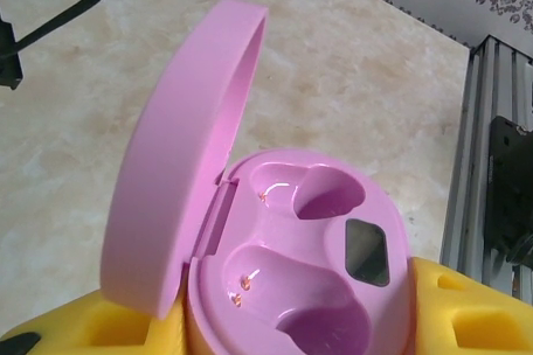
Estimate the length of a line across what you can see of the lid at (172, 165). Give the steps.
Physical size ≈ 5.1 cm
Edges: (121, 304), (234, 0)
Size in the image = sqrt((234 - 121)^2 + (304 - 0)^2) = 324 px
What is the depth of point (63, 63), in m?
0.38
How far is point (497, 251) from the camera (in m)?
0.42
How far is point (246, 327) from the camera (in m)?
0.07
